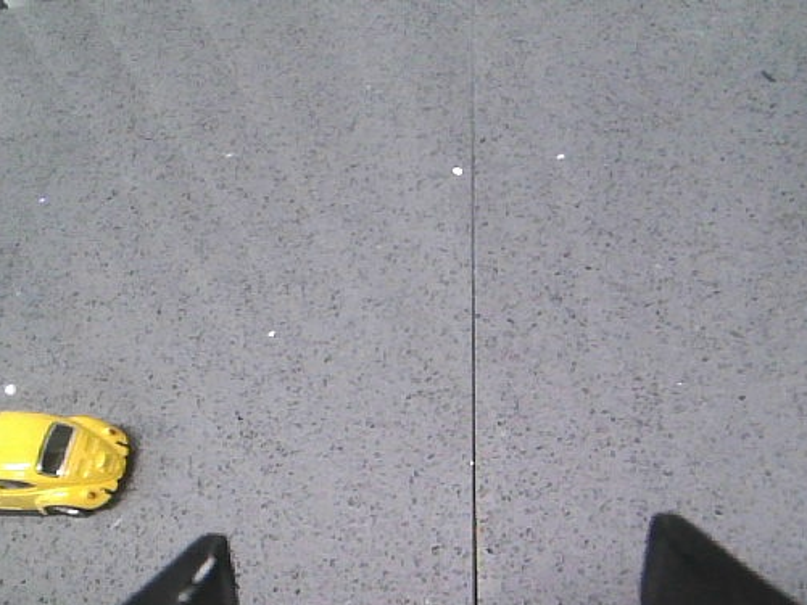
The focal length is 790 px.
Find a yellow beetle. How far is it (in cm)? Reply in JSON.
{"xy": [52, 465], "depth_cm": 37.3}
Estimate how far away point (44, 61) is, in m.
0.596
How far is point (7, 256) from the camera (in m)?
0.494
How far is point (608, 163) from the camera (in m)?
0.443
